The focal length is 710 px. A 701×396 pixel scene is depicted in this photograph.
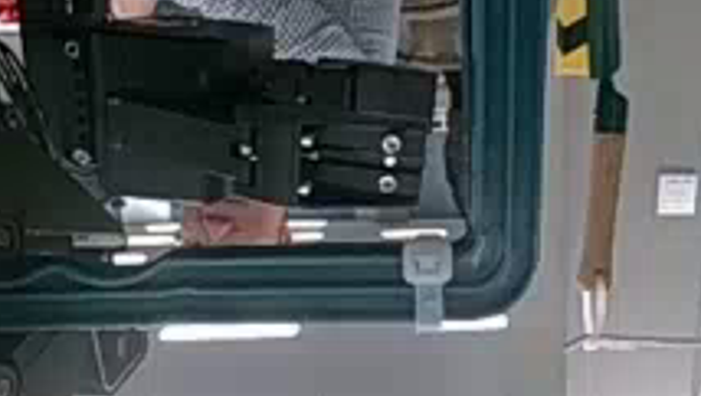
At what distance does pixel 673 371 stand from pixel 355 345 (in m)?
2.024

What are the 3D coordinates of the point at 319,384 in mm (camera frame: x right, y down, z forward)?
(-162, 998, 3723)

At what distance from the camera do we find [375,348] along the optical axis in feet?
12.603

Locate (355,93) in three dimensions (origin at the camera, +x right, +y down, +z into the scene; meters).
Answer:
(0.003, -0.045, 0.319)

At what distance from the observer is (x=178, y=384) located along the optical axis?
389.3 centimetres

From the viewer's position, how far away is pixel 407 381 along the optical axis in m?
3.648

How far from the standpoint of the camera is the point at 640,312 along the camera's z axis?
218.2 cm

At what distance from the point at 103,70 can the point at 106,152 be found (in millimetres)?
26

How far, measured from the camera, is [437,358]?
147.33 inches

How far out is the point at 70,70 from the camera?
0.822 feet

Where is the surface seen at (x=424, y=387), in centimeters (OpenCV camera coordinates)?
(38.7, 99.5, 361.0)

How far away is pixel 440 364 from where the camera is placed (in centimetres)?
370.2

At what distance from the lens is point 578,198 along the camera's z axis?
2143mm

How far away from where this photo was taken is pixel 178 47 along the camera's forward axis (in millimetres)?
246
